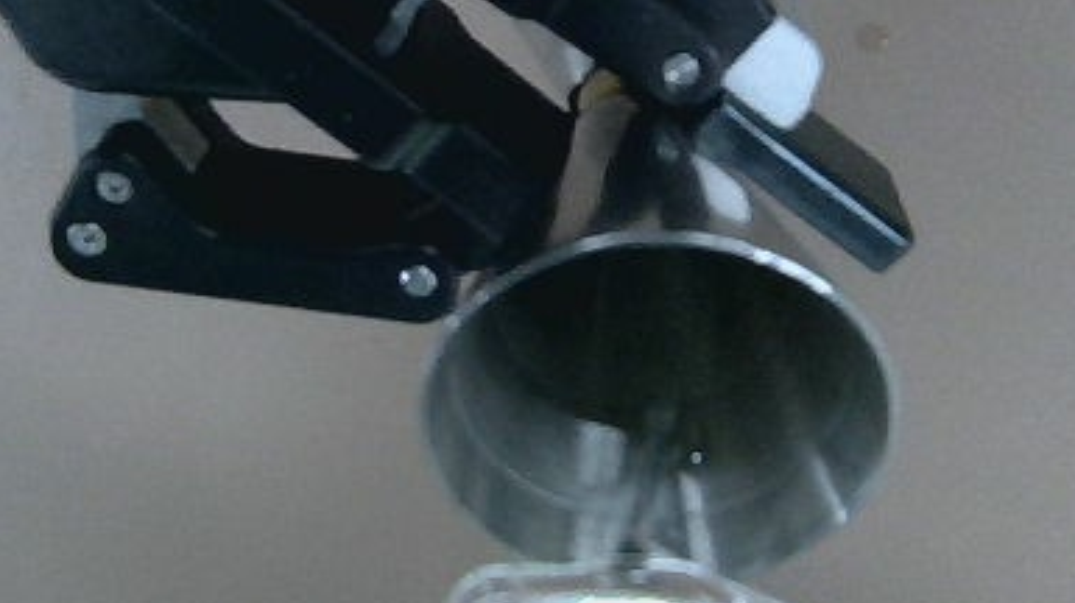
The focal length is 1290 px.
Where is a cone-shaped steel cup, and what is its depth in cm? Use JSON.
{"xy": [557, 411], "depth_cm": 16.1}
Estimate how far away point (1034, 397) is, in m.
0.402
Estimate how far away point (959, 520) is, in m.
0.418
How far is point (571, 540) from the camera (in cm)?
15.2
